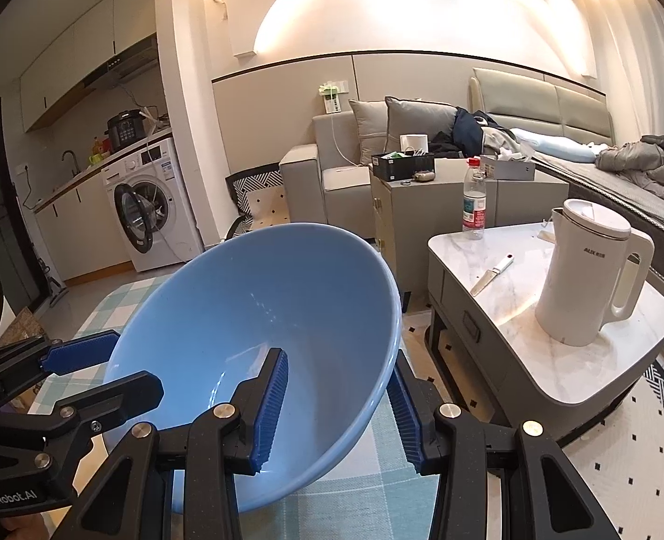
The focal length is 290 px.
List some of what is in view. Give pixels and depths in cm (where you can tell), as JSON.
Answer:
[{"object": "light blue bowl", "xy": [251, 337], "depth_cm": 18.8}, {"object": "marble side table", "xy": [578, 370]}, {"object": "white kettle", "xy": [592, 271]}]

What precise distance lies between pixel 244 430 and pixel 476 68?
2497 millimetres

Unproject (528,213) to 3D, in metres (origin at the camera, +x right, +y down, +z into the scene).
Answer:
(0.685, -0.207, 0.814)

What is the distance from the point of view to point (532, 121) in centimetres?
167.4

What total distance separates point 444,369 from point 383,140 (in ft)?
4.65

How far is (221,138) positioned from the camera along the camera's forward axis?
1891mm

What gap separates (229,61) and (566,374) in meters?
2.45

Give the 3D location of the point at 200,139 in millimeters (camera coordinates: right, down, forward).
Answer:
(-828, -833, 1540)

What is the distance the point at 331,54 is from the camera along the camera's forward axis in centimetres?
163.5

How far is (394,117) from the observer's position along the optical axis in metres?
1.39

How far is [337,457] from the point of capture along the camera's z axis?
0.07 m

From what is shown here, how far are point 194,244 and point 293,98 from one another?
1239mm

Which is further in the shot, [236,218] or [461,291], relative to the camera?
[236,218]

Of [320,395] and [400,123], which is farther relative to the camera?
[400,123]

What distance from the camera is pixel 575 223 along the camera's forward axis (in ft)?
1.01

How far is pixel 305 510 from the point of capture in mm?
181

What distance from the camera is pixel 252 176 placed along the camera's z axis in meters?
2.06

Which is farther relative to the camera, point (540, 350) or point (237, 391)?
point (540, 350)
